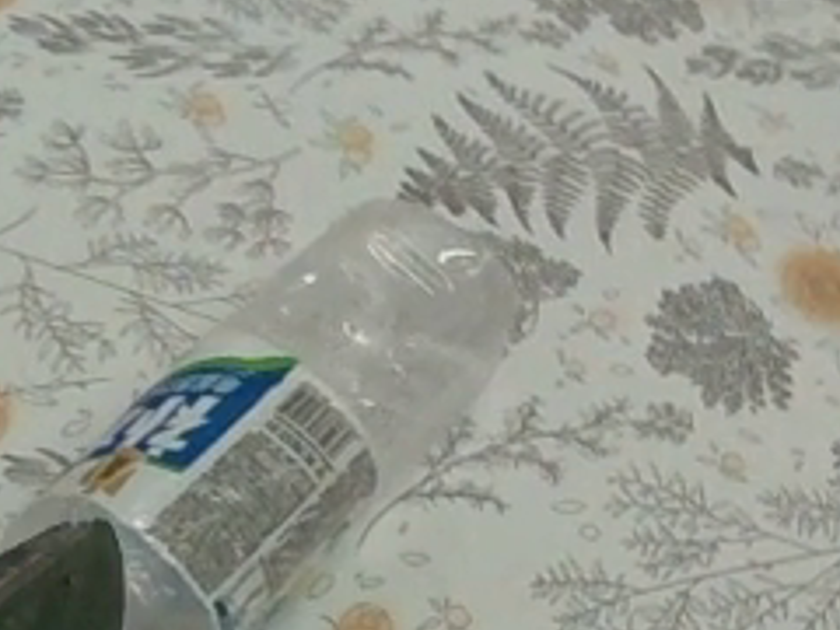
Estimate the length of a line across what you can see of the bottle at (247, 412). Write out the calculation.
Actual span ≈ 6.5 cm
Opposite edges: (189, 354), (355, 520)
Span in the image = sqrt((355 - 189)^2 + (520 - 354)^2) = 235 px
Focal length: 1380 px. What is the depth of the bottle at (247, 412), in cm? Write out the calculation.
Depth = focal length * actual span / span in the image = 1380 * 6.5 / 235 = 38.2 cm
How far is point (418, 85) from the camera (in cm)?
55.8
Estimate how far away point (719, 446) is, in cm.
48.3
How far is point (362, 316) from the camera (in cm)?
39.9
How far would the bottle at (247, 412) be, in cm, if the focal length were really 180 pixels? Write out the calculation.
Depth = focal length * actual span / span in the image = 180 * 6.5 / 235 = 5.0 cm
